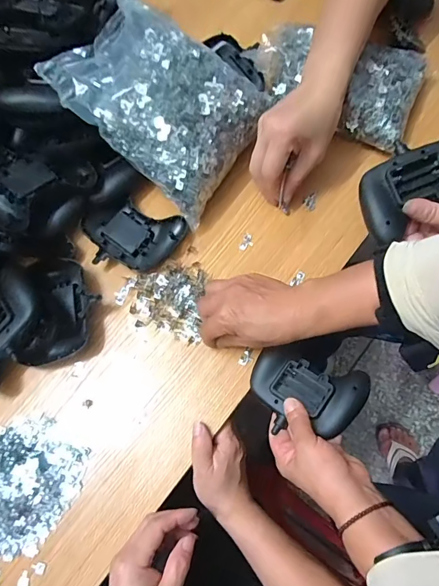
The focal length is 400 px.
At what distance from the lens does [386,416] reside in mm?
1123

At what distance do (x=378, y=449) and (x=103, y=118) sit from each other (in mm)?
1079

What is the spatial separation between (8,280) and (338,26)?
454 mm

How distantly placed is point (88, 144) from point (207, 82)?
0.520 ft

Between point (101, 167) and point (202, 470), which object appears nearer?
point (202, 470)

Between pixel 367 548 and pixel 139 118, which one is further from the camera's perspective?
pixel 139 118

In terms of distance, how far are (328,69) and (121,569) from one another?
0.53 meters

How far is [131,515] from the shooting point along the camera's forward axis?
41.4 centimetres

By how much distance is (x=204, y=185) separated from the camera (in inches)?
19.08

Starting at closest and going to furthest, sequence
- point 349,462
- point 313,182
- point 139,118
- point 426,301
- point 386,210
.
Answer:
1. point 426,301
2. point 349,462
3. point 386,210
4. point 139,118
5. point 313,182

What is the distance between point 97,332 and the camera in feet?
1.60

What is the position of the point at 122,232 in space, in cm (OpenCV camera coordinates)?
(-11.7, -7.2, 51.3)

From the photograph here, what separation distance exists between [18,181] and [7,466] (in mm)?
327

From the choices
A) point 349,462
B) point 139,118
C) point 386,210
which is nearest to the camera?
point 349,462

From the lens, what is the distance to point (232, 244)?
50.3 cm

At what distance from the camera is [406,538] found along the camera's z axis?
0.29m

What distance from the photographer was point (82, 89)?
0.46m

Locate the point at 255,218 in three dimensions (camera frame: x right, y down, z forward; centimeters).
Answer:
(4.6, -9.0, 51.1)

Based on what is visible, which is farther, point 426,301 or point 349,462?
point 349,462

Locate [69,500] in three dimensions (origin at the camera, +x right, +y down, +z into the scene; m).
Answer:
(-0.164, 0.228, 0.426)

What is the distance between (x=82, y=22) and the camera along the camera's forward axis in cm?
54.2

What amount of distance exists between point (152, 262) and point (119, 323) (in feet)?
0.27

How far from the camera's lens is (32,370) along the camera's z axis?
1.582 feet
